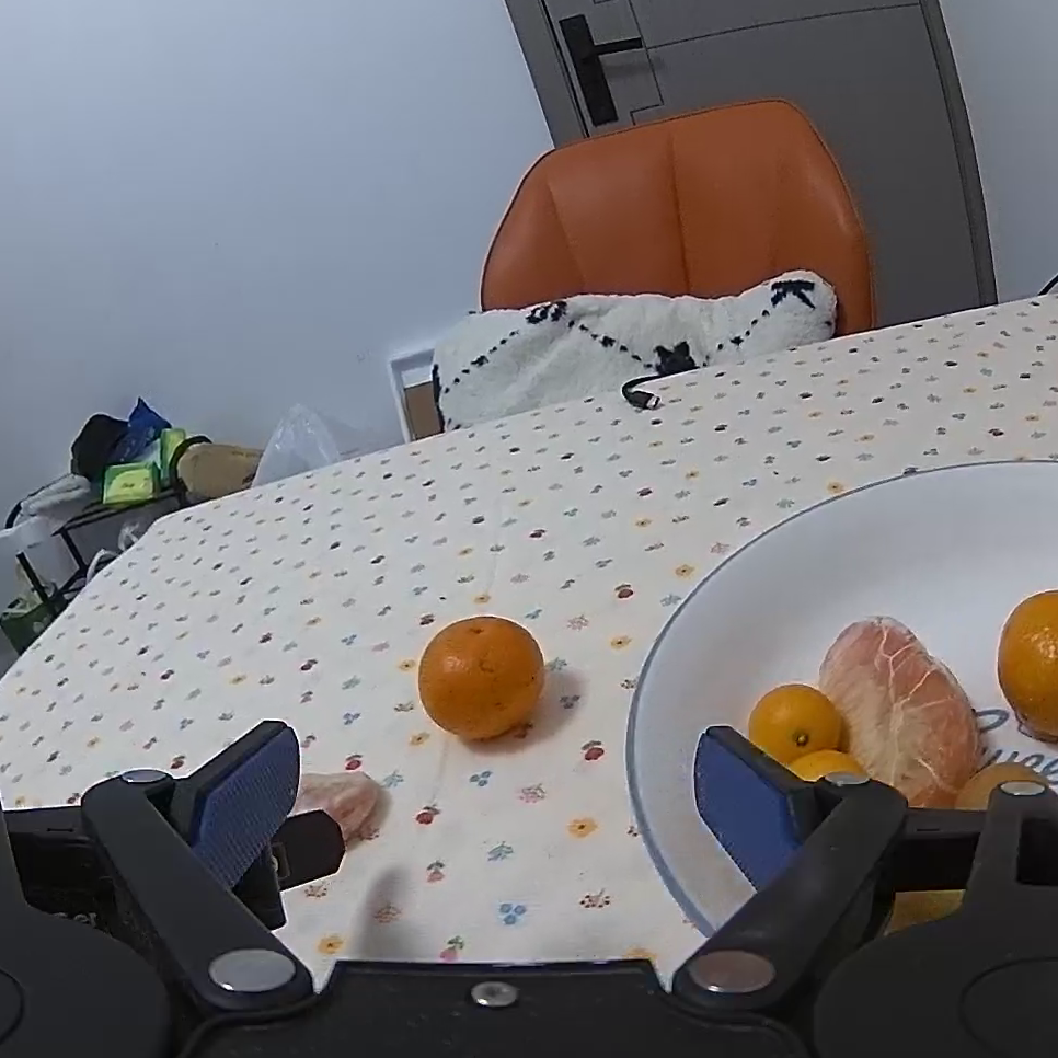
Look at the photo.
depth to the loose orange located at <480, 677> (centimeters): 25.7
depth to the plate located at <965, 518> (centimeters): 23.8
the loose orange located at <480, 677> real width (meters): 0.042
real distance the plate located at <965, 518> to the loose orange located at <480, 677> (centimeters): 16.9
